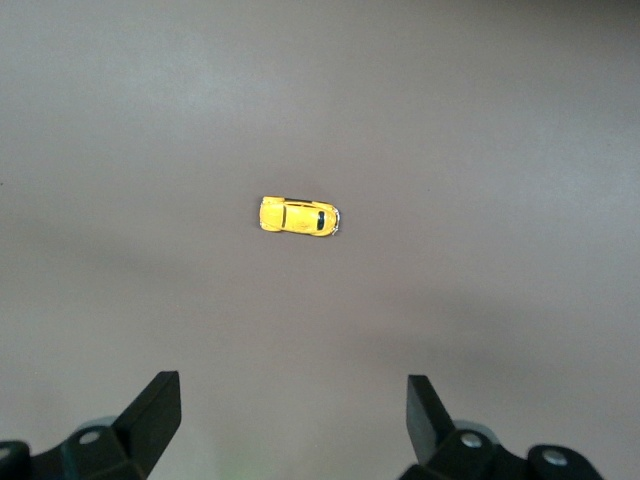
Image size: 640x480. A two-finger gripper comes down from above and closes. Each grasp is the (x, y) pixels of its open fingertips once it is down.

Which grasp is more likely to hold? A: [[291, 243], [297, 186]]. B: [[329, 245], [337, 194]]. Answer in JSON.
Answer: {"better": "A", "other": "off_balance"}

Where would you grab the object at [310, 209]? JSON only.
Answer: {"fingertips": [[299, 237], [301, 194]]}

